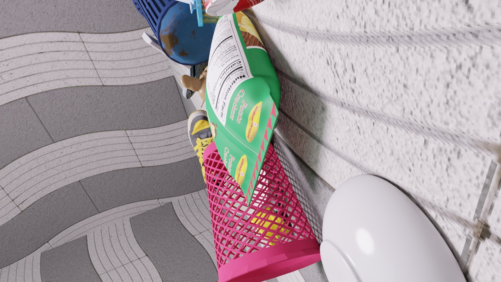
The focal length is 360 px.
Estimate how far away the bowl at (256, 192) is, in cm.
74.6
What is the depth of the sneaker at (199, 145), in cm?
101.8
